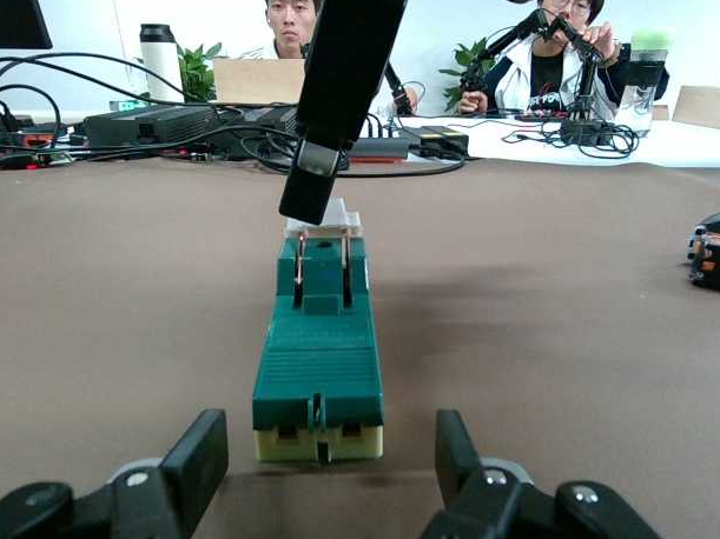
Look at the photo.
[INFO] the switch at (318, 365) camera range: 164 mm
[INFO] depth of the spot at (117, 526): 87 mm
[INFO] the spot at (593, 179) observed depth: 561 mm
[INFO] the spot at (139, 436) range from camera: 172 mm
